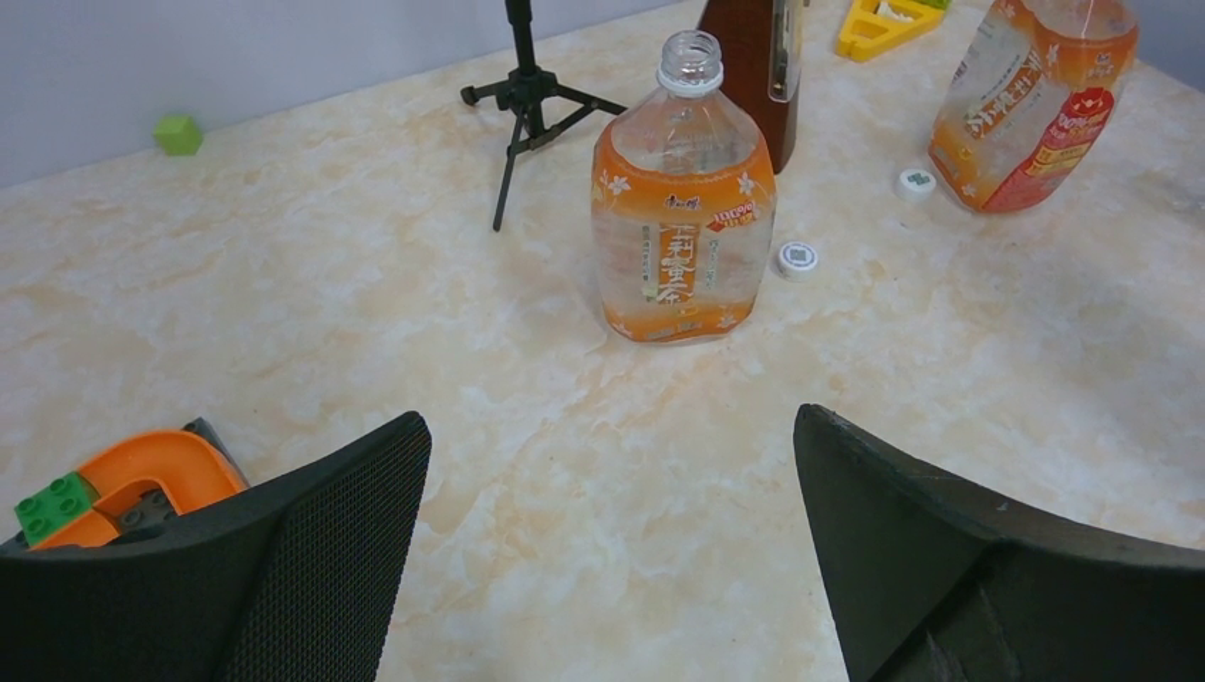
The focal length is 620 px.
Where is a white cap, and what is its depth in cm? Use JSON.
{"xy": [914, 183], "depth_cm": 50.1}
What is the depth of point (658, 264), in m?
0.36
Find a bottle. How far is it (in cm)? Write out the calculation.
Pixel: (684, 171)
Edges: (593, 186), (773, 186)
Size in the image = 773 - 593 = 180 px
Physical size ≈ 9.4 cm
Distance = focal length · physical size / size in the image = 620 · 9.4 / 180 = 32.4 cm
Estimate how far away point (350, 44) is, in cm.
58.4
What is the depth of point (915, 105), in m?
0.58
